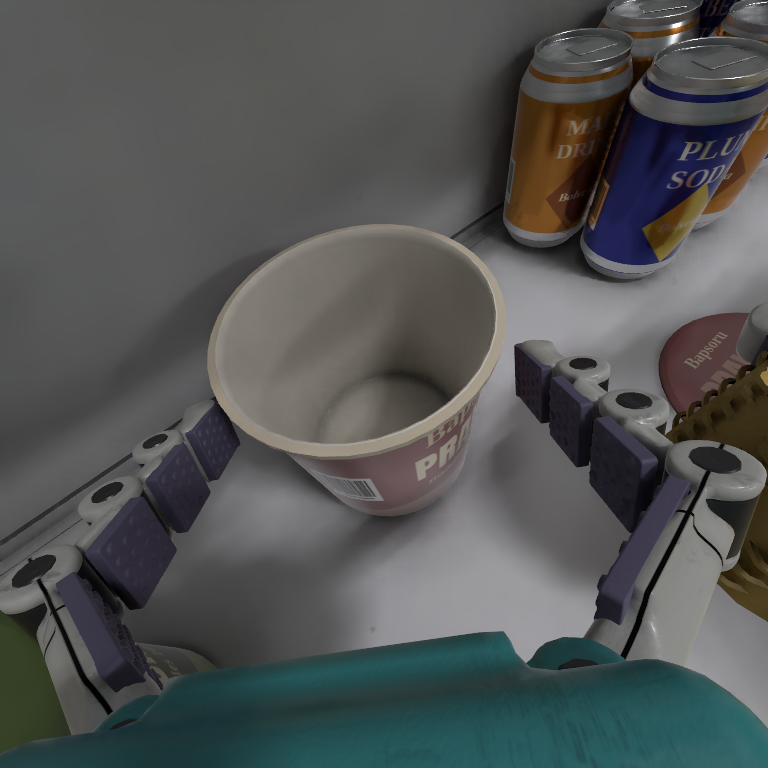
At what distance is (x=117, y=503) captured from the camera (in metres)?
0.098

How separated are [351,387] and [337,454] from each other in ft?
0.474

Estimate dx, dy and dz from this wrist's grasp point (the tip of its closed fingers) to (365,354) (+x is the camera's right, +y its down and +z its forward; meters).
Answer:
(-0.006, -0.023, 0.084)

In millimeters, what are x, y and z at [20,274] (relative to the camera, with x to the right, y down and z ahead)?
(-147, -44, 149)

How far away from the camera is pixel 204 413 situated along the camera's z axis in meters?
0.138

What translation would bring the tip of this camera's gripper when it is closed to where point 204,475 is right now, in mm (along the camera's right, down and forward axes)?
(-60, 29, -14)

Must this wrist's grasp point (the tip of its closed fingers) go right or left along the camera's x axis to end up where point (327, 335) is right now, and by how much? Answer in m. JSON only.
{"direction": "left", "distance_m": 0.026}

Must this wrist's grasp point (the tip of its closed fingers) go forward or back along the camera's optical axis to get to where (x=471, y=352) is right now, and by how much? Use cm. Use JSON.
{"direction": "forward", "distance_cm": 2.5}

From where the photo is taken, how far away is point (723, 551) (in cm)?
6.6

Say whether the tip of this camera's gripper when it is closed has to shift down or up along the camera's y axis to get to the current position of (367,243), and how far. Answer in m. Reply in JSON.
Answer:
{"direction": "up", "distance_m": 0.070}

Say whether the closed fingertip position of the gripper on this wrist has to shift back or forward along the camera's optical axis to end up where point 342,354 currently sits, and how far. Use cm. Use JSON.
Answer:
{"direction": "forward", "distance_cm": 7.6}

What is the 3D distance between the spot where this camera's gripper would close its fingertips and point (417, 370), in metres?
0.097

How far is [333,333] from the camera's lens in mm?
211

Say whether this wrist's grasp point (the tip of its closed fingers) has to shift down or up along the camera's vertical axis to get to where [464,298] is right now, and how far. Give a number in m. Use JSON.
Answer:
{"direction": "up", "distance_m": 0.042}

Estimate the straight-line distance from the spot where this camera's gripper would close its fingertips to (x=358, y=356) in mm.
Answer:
87

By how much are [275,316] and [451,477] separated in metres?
0.120

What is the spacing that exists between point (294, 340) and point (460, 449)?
0.329ft

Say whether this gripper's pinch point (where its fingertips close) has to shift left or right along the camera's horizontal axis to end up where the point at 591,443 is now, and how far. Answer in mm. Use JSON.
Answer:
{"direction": "right", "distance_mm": 65}

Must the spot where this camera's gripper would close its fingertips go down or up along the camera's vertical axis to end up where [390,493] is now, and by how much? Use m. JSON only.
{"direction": "down", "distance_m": 0.044}

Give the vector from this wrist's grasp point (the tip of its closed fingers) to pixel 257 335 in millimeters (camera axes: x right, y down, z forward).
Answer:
(-52, -27, 19)
